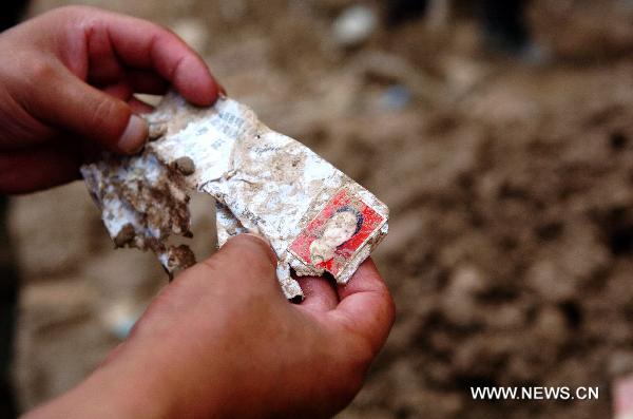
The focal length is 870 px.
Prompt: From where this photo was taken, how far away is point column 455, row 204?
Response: It's about 549 mm away.

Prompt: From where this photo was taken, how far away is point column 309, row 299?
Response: It's about 357 mm away.

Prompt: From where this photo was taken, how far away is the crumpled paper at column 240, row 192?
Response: It's about 376 mm away.

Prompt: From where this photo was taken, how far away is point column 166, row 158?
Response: It's about 395 mm away.

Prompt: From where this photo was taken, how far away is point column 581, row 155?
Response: It's about 528 mm away.

